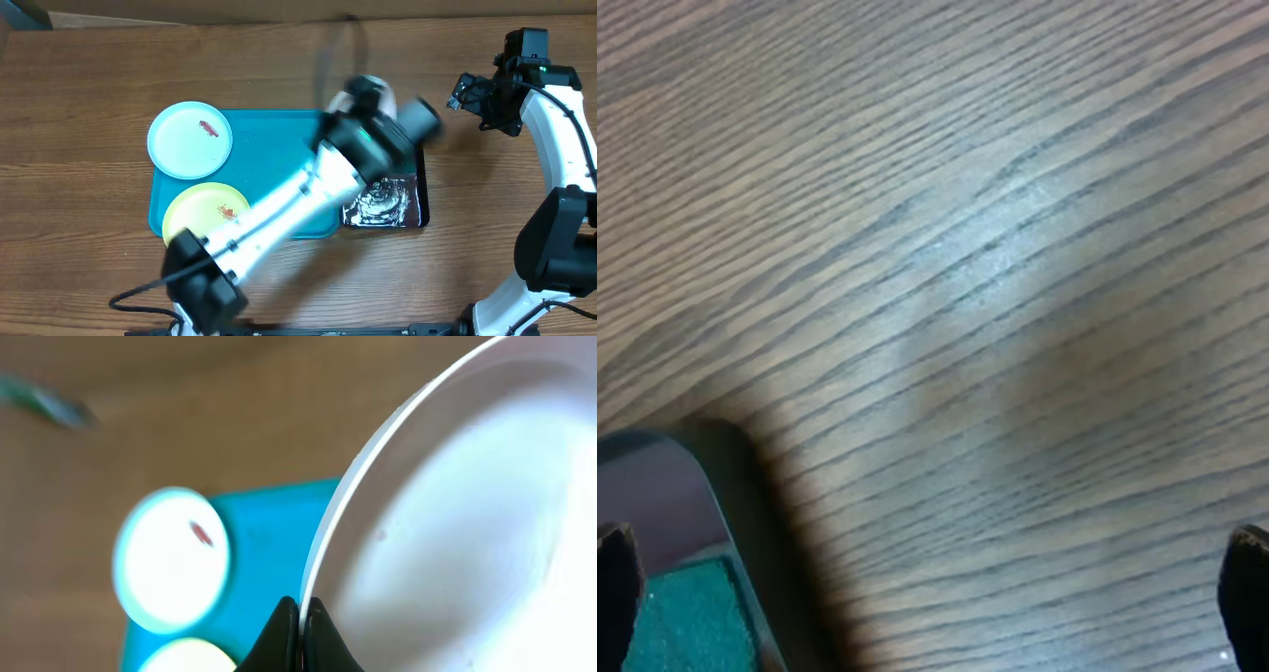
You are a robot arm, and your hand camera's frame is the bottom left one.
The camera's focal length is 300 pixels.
### to reach the white plate located at (466, 523) do the jaws go right?
yep

### Tell me the distance between the camera and the white plate located at (466, 523). Measure in centimetres.
~11 centimeters

### If I want the jaws centered on the white plate located at (466, 523) vertically in the wrist view, how far up or down do I go (centimetres)?
up 2 centimeters

